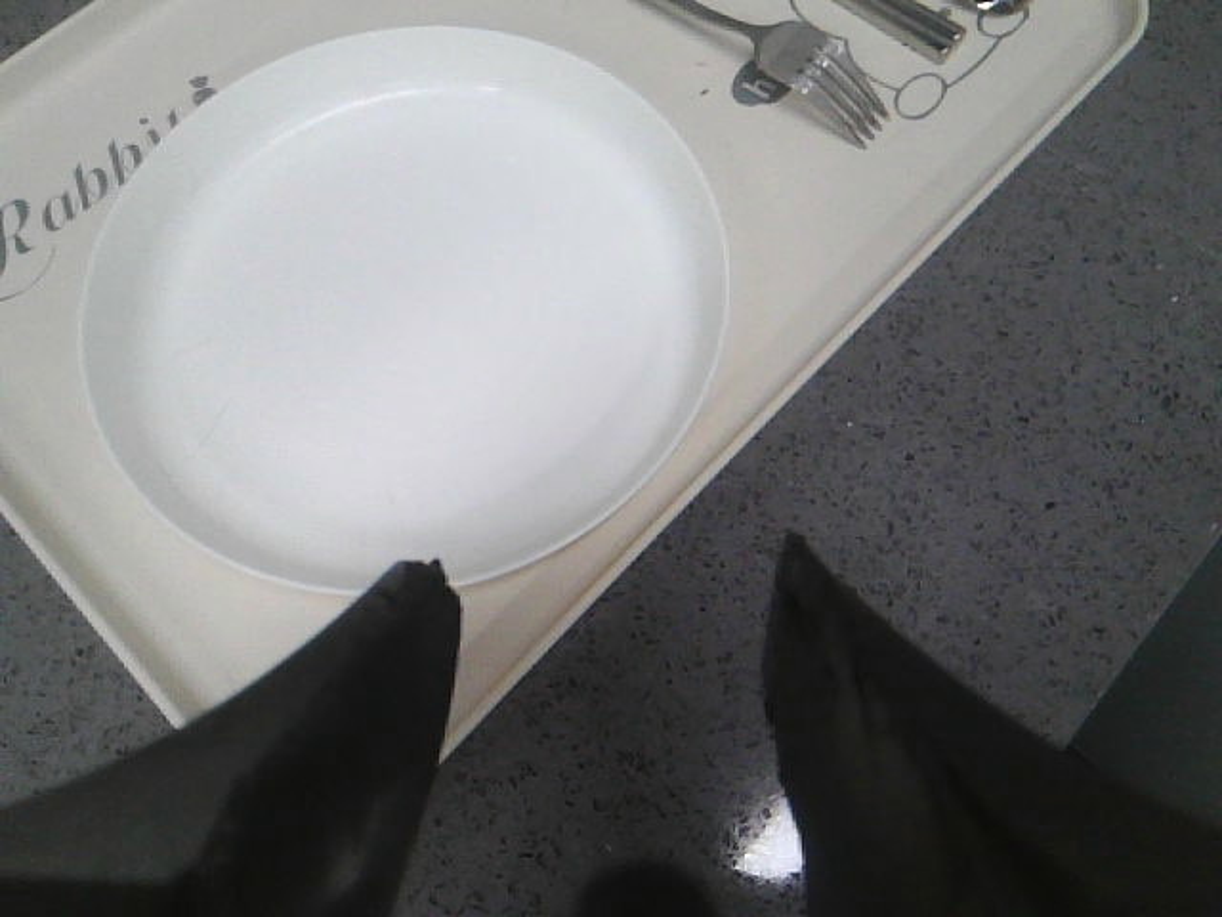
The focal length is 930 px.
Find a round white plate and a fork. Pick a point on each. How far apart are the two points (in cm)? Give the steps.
Round white plate: pixel (405, 297), depth ≈ 28.5 cm
Fork: pixel (808, 58), depth ≈ 31.0 cm
Gap across the image ≈ 15.1 cm
Depth gap = 31.0 − 28.5 = 2.5 cm
Straight-line distance = √(gap across the image² + depth gap²) = √(15.1² + 2.5²) = 15.3 cm
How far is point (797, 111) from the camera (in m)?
0.313
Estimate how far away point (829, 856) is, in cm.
9.9
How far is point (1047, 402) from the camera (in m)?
0.273
